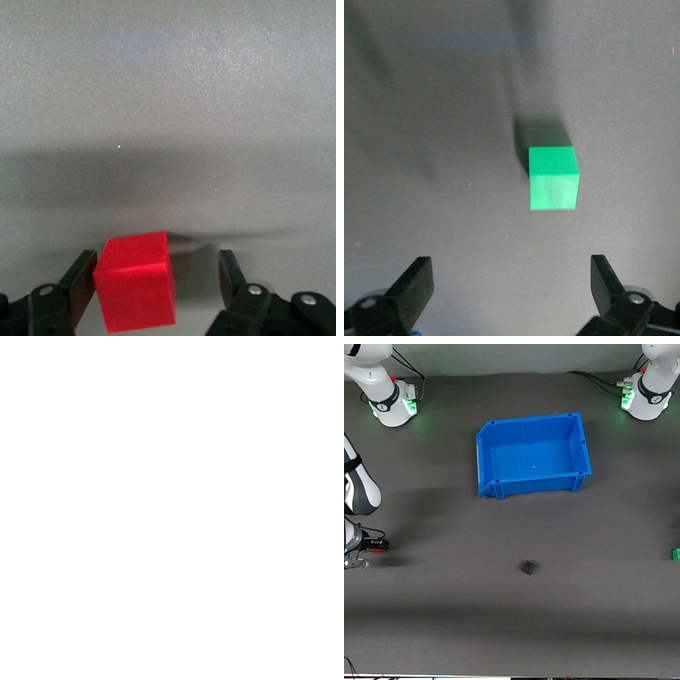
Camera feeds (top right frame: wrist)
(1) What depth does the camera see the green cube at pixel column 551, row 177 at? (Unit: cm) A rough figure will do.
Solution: About 19 cm
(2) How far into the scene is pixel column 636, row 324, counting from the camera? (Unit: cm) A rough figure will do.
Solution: About 9 cm
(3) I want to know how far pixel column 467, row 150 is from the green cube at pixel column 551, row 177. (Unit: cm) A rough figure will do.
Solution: About 7 cm
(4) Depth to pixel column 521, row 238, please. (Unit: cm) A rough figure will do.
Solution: About 29 cm
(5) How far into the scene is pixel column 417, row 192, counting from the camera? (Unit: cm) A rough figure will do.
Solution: About 25 cm
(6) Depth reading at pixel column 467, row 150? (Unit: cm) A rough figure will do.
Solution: About 22 cm
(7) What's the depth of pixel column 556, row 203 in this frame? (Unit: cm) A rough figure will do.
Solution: About 20 cm
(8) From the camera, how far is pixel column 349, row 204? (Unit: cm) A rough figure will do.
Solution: About 26 cm
